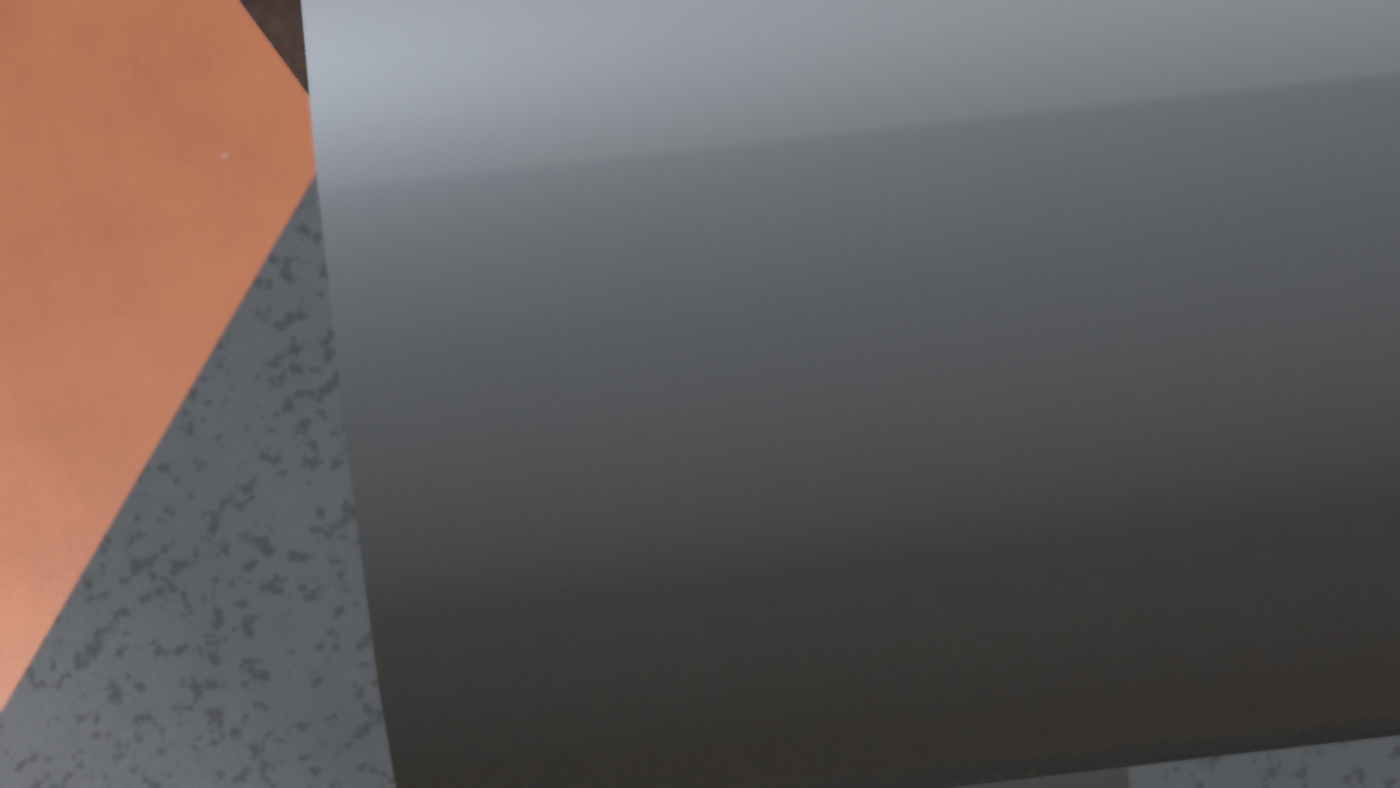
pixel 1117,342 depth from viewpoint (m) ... 0.325
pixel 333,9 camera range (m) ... 0.329
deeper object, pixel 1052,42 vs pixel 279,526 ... pixel 279,526
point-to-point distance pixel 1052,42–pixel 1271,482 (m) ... 0.041
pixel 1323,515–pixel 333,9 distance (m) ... 0.093
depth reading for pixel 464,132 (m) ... 0.324
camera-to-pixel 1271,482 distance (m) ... 0.331
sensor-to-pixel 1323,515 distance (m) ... 0.333
